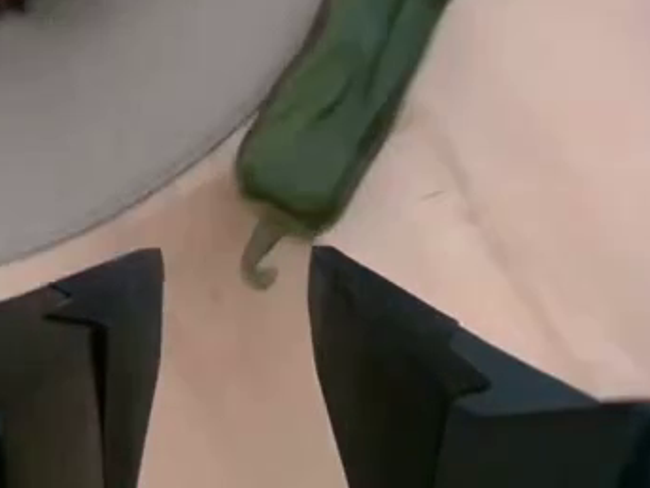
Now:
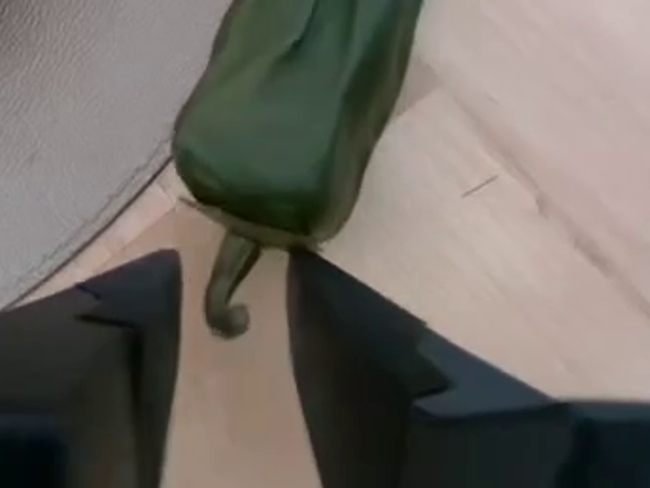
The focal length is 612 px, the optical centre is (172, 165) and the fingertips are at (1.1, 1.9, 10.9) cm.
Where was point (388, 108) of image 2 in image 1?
[382, 141]
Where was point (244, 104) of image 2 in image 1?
[290, 142]
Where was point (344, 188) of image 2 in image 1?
[345, 197]
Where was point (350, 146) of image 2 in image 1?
[354, 173]
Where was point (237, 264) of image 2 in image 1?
[266, 241]
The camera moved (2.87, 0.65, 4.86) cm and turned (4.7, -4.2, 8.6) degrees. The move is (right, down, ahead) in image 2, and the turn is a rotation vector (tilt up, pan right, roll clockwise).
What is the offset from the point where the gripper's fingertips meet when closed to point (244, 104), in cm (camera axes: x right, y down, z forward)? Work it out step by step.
In image 1: (290, 142)
Lens distortion: small
With the camera's turn undone = (290, 142) rotated by (-4.7, 4.2, -8.6) degrees = (336, 171)
Disparity in x = 336 - 244 = 92 px
Pixels from centre = 336 - 172 = 164 px
Depth = (focal length · move right - pixels from centre · move ahead) / disparity = (612 · 2.87 - 164 · 4.86) / 92 = (1756.44 - 797.04) / 92 = 959.4 / 92 = 10.4 cm
Right of the camera = (x - centre x) · depth / focal length = (244 - 172) · 10.4 / 612 = 1.2 cm
Down from the camera = (y - centre y) · depth / focal length = (104 - 165) · 10.4 / 612 = -1.0 cm
Offset = (right, down, depth) - fingertips = (1.2, -1.0, 10.4) - (1.1, 1.9, 10.9) = (0.1, -2.9, -0.5) cm
Between the fingers? no
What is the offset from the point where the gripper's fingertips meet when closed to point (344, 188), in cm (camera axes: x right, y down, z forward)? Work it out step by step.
In image 1: (345, 197)
Lens distortion: small
With the camera's turn undone = (345, 197) rotated by (-4.7, 4.2, -8.6) degrees = (402, 218)
Disparity in x = 402 - 344 = 58 px
Pixels from centre = 402 - 172 = 230 px
Depth = (focal length · move right - pixels from centre · move ahead) / disparity = (612 · 2.87 - 230 · 4.86) / 58 = (1756.44 - 1117.8) / 58 = 638.64 / 58 = 11.0 cm
Right of the camera = (x - centre x) · depth / focal length = (344 - 172) · 11.0 / 612 = 3.1 cm
Down from the camera = (y - centre y) · depth / focal length = (188 - 165) · 11.0 / 612 = 0.4 cm
Offset = (right, down, depth) - fingertips = (3.1, 0.4, 11.0) - (1.1, 1.9, 10.9) = (2.0, -1.5, 0.1) cm
Between the fingers? maybe
